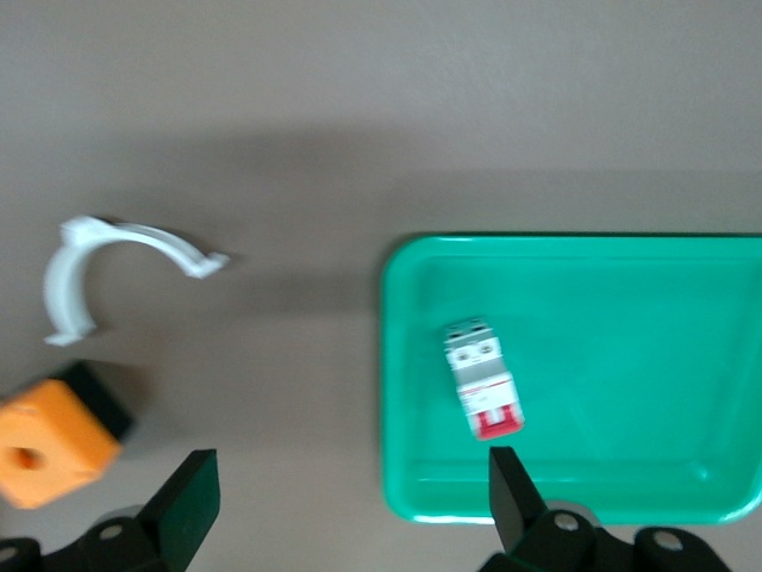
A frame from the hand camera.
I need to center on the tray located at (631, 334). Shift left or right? right
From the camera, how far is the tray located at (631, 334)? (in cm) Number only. 37.0
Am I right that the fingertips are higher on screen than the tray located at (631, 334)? no
